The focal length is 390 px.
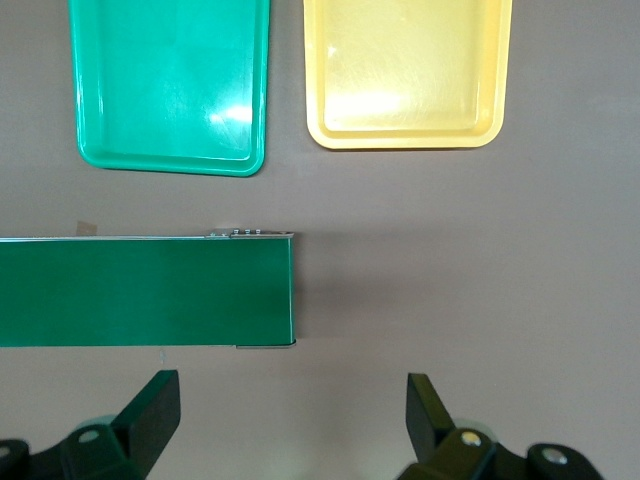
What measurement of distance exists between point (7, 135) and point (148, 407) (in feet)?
1.987

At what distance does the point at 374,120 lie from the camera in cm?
54.2

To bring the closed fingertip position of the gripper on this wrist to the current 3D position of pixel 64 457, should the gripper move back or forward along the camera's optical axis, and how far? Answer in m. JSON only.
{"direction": "back", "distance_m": 0.066}

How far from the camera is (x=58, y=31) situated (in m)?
0.516

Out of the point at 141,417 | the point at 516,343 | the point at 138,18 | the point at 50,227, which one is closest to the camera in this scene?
the point at 141,417

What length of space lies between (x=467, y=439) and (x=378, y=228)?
0.476m

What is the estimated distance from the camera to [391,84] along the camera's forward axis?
53.3 cm

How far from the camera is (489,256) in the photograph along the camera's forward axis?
582 mm

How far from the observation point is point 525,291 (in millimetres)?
593

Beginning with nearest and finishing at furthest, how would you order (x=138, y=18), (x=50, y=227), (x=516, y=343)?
(x=138, y=18), (x=50, y=227), (x=516, y=343)

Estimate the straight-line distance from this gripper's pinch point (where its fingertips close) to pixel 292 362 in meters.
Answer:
0.468

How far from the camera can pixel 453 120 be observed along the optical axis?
54.4cm

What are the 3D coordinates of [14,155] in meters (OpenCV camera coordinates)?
(-0.439, -0.123, 0.546)

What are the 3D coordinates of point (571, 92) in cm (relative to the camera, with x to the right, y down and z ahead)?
(34.9, -20.9, 53.7)

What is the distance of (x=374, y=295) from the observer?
1.939ft

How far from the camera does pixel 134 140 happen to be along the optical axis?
1.782 feet

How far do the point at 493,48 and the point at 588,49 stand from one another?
0.456 feet

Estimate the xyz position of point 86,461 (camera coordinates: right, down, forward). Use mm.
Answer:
(-59, 55, 95)

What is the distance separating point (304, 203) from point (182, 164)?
17.8 cm

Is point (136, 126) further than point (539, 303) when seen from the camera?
No

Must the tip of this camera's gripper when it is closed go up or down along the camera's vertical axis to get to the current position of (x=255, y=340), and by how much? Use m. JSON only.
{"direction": "down", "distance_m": 0.076}

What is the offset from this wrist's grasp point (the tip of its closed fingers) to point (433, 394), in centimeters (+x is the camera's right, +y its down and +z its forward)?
(4.8, -0.9, -3.5)

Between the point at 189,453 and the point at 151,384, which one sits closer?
the point at 151,384

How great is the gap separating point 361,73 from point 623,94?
37.0cm

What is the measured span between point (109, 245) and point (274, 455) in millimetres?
429

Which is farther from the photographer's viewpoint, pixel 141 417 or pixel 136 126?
pixel 136 126

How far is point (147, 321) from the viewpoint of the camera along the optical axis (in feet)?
1.709
